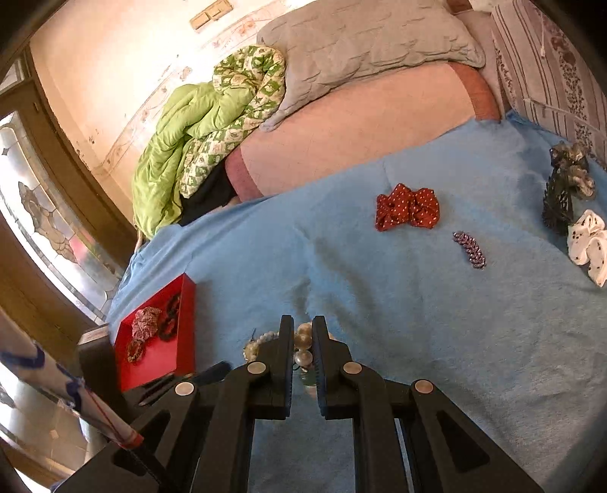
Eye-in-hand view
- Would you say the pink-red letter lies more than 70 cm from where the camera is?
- No pink-red letter in view, so I can't say.
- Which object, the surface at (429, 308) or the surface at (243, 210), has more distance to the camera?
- the surface at (243, 210)
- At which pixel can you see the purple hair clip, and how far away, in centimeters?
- (469, 250), 20.4 cm
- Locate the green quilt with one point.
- (189, 125)
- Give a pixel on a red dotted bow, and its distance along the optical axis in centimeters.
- (408, 206), 26.5 cm
